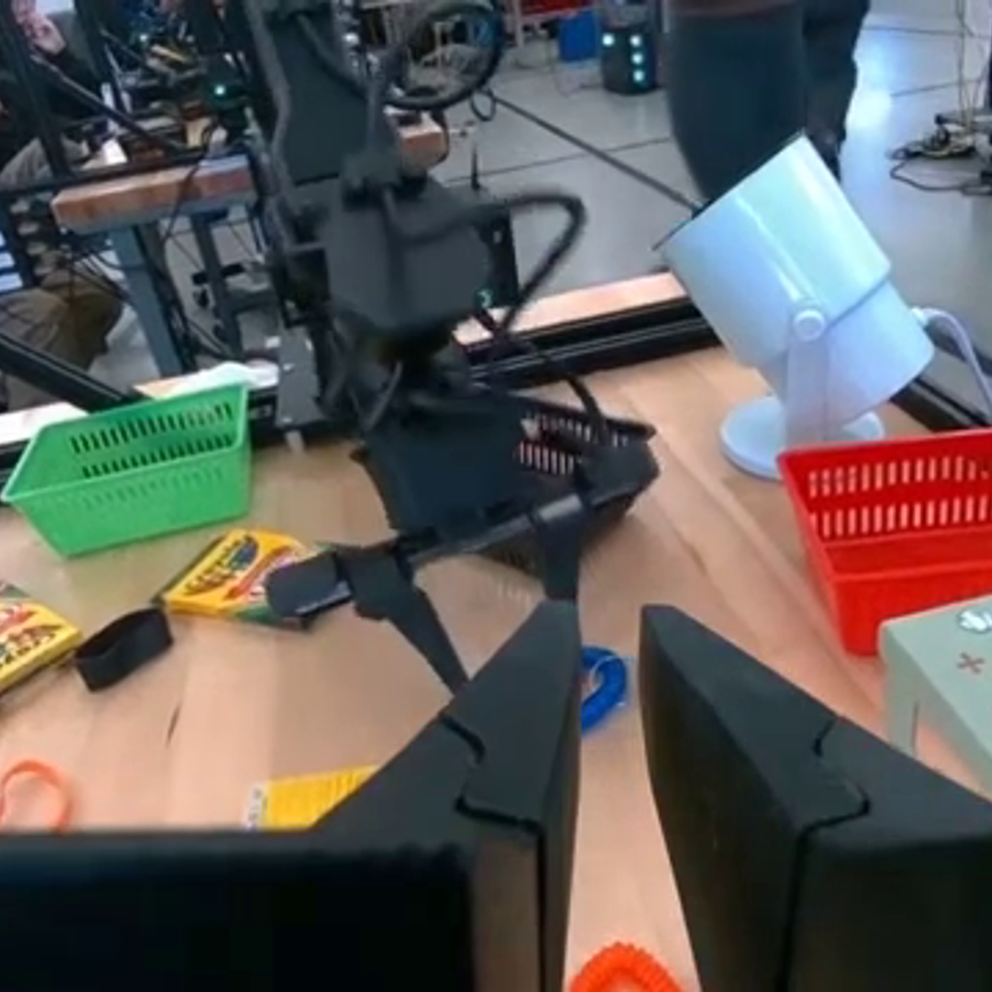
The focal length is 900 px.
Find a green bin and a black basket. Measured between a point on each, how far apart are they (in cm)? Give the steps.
Green bin: pixel (130, 472), depth: about 56.6 cm
Black basket: pixel (558, 425), depth: about 56.0 cm
Offset in the image plane: about 27.2 cm
Depth offset = 56.6 - 56.0 = 0.6 cm
Distance = sqrt(offset in the image plane^2 + depth offset^2) = sqrt(27.2^2 + 0.6^2) = 27.2 cm
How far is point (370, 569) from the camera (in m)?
0.390
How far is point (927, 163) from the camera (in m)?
4.096
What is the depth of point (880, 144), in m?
4.443
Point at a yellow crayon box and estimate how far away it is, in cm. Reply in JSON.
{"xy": [1, 637], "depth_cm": 50.3}
